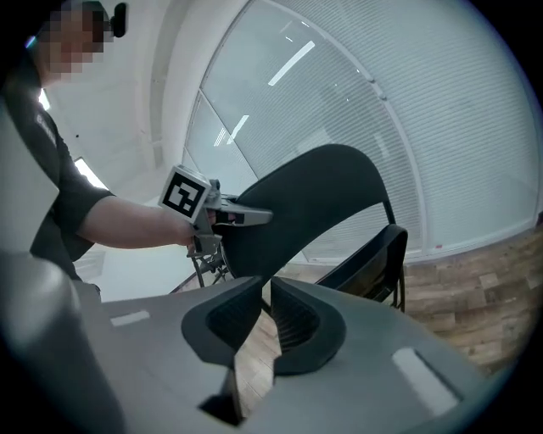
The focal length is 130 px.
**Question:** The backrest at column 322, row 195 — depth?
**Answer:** That's 25.9cm.

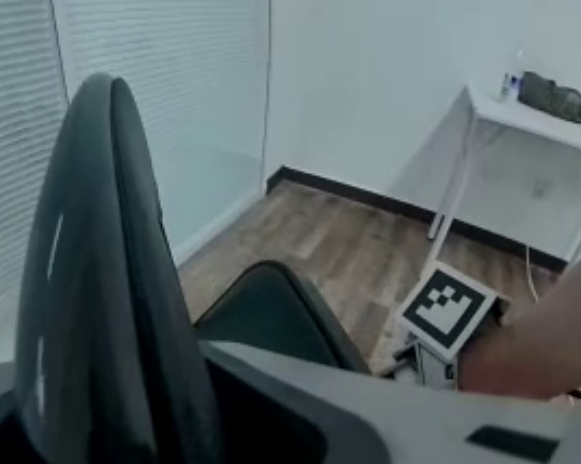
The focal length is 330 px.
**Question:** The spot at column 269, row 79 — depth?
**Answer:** That's 168.5cm.

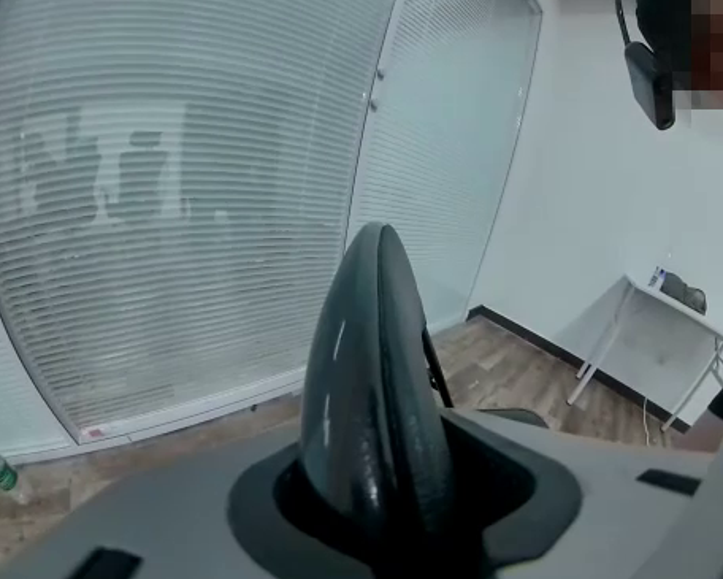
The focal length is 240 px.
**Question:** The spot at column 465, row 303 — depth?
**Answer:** That's 170.8cm.

